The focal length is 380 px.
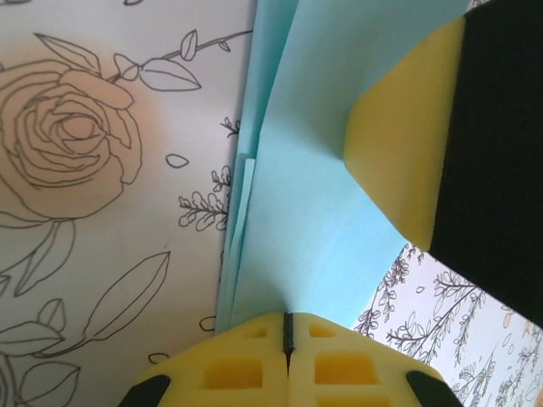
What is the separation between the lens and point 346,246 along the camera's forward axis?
10.7cm

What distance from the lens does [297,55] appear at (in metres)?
0.087

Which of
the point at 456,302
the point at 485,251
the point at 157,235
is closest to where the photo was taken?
the point at 485,251

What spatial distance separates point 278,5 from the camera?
83mm

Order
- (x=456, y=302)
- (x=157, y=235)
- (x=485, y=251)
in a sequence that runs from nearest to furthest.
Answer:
(x=485, y=251), (x=157, y=235), (x=456, y=302)

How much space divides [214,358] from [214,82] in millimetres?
54

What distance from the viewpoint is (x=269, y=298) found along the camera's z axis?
0.093 meters

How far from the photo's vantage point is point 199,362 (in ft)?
0.226

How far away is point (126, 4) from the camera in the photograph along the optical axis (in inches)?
2.57

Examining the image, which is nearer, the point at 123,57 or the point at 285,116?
the point at 123,57

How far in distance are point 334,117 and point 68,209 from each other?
6.4 centimetres

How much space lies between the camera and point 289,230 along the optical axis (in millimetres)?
93

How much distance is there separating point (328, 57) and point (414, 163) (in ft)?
0.149

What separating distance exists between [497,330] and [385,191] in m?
0.170

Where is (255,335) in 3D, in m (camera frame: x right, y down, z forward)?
(-0.003, 0.028, 0.080)

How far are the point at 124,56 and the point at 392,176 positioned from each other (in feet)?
0.172

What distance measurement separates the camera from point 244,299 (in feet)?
0.291

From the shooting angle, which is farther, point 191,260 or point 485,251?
point 191,260

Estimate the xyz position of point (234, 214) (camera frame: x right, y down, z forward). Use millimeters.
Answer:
(-8, 2, 85)

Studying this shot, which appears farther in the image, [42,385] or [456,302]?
[456,302]

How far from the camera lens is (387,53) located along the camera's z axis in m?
0.107

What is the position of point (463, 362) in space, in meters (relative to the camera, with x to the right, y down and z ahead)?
(0.088, 0.073, 0.171)
